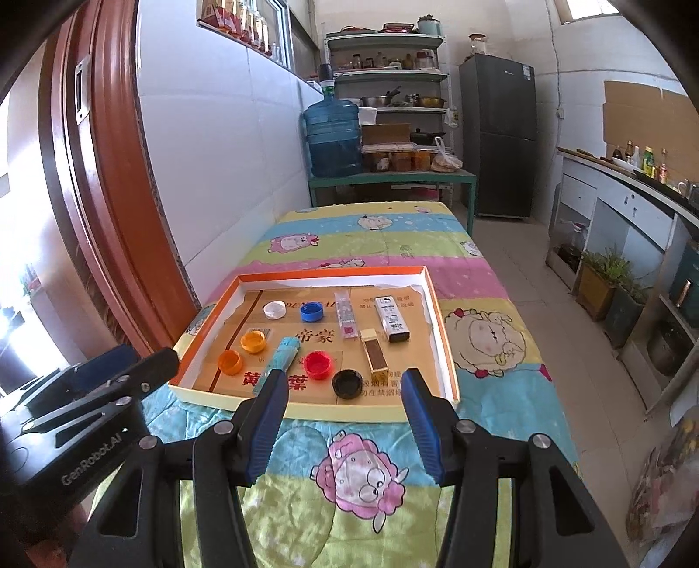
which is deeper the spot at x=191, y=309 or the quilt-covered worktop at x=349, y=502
the spot at x=191, y=309

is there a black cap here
yes

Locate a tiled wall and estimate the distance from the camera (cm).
x=227, y=174, 49.6 centimeters

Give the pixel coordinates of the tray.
x=437, y=325

